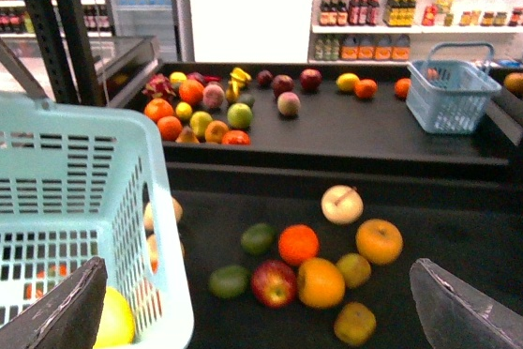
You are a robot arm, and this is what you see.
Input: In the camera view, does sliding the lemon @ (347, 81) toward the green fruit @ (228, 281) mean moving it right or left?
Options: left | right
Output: left
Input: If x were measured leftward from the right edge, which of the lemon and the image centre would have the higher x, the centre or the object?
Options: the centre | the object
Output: the centre
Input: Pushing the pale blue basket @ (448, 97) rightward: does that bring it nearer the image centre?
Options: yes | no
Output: no
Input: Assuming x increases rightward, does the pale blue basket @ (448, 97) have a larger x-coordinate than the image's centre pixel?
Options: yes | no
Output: yes
